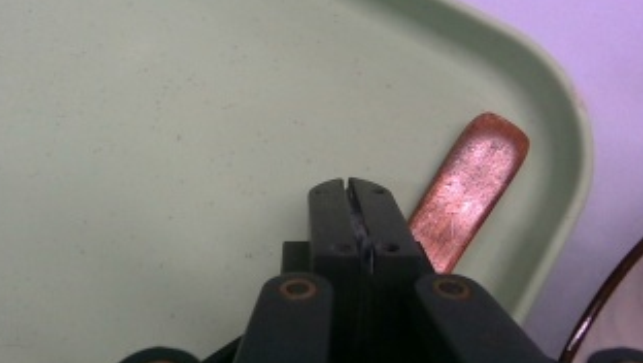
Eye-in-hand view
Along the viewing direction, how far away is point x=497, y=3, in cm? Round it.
13 cm
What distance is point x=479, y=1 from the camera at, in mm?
135 mm
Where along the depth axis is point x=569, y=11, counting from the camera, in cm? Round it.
13 cm
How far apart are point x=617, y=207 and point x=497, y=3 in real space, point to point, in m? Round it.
0.07 m
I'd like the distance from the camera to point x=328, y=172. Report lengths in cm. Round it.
12 cm
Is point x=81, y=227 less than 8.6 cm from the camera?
no
